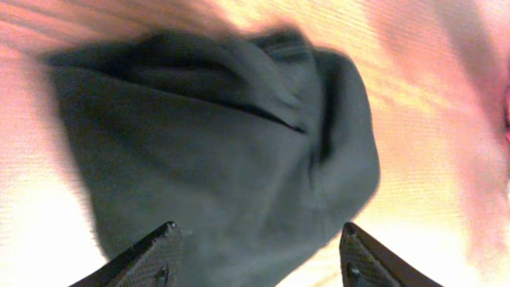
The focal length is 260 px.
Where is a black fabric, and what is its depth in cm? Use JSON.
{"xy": [218, 127], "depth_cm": 21.4}
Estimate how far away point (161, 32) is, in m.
0.200
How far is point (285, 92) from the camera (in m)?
0.248
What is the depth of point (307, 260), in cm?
25.9
